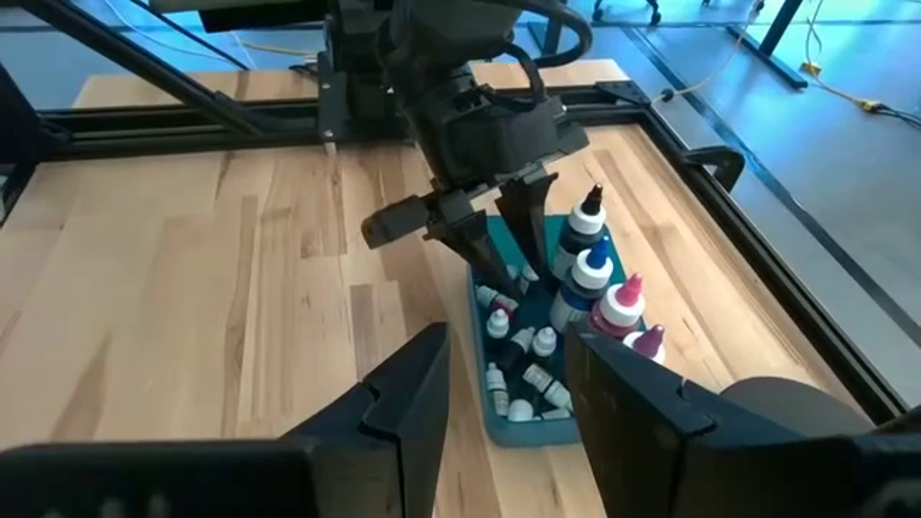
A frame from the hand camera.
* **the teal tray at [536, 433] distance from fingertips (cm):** 24.3
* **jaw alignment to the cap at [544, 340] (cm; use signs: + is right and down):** (4.6, 12.7)
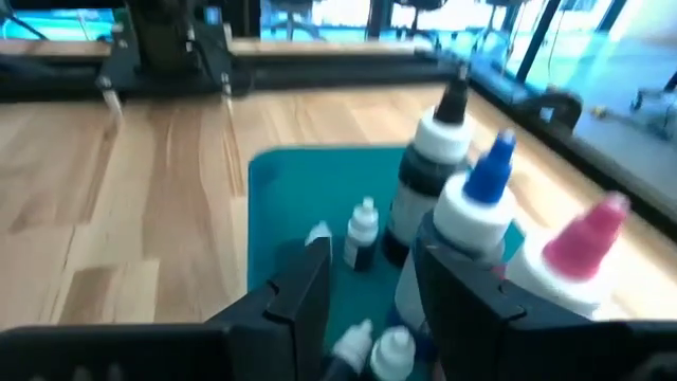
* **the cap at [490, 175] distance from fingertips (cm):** 4.7
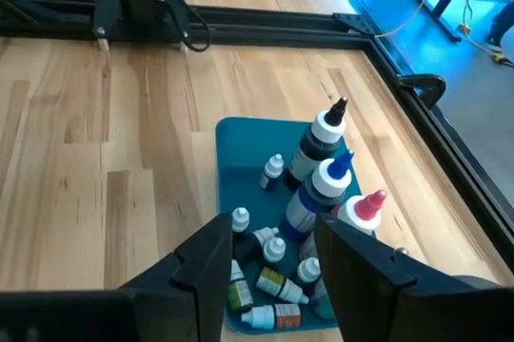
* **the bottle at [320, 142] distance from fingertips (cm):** 18.1
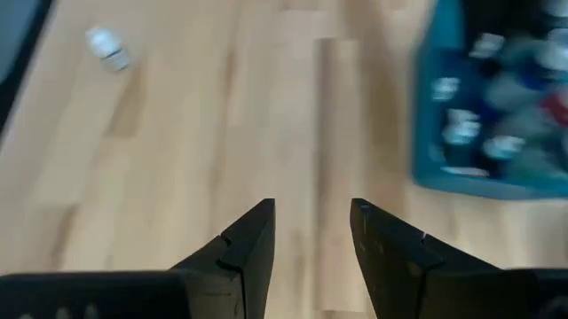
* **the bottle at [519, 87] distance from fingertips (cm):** 23.6
